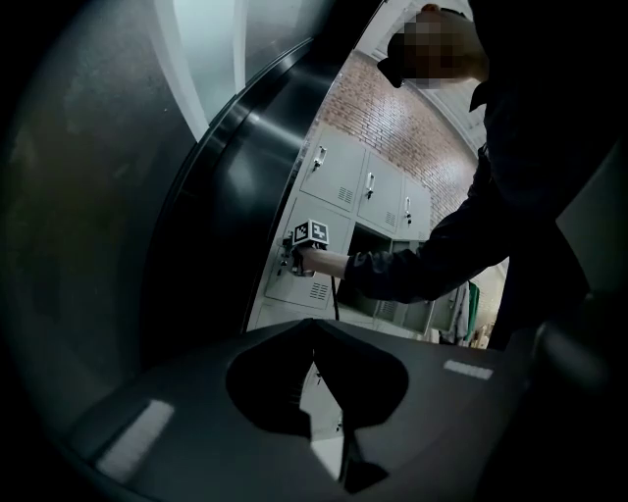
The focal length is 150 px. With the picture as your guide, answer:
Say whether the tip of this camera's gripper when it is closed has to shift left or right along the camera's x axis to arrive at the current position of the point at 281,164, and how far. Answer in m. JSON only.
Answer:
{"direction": "left", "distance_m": 0.114}

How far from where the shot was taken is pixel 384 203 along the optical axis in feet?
2.523

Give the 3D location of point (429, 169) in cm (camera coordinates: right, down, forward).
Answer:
(143.0, -98.9, 143.1)

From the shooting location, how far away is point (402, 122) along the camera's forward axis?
1.385m

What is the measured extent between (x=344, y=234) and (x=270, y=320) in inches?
19.90

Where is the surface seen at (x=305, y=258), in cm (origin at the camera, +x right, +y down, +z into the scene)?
(-2.4, 2.8, 42.8)

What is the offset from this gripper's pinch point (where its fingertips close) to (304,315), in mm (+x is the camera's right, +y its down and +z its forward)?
(-48, 237, 501)

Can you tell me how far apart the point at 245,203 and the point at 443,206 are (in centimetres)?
212.3

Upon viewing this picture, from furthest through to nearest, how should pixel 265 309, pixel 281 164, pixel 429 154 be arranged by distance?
pixel 429 154
pixel 265 309
pixel 281 164

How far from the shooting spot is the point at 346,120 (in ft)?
3.851

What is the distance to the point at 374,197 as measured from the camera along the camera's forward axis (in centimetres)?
75.2

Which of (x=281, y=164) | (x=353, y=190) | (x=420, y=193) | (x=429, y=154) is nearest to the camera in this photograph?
(x=281, y=164)

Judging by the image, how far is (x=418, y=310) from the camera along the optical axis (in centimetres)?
56.1

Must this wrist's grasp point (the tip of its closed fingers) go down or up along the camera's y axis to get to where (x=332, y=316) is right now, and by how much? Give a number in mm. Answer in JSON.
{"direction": "down", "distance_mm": 259}

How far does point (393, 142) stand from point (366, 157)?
101.8 cm

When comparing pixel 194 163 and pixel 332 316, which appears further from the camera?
pixel 332 316

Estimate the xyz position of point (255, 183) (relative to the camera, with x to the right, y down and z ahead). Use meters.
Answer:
(-0.173, -0.194, 0.404)

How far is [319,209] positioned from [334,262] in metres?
0.347

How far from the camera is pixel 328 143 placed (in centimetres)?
69.1

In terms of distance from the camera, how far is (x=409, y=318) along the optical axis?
22.83 inches

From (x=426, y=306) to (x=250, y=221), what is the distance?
2.516 feet

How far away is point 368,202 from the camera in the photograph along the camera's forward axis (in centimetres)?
73.8

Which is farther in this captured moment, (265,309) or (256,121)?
(265,309)

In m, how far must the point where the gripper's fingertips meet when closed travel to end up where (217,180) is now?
0.447

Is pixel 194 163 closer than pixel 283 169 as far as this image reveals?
Yes

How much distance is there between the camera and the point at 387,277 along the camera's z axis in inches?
12.96

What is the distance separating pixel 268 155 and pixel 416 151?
191.7cm
